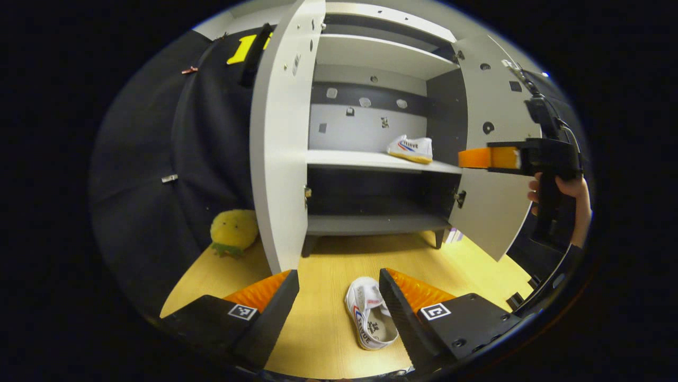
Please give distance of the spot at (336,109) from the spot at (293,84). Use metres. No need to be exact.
Best guess: 0.47 m.
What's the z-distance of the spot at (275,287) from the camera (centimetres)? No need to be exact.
Around 11 cm.
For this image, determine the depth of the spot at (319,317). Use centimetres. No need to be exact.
26 cm, roughly.
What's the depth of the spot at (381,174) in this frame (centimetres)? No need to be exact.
Around 68 cm.
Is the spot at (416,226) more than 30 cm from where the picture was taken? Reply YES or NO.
YES
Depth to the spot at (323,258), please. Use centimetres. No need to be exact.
47 cm from the camera.
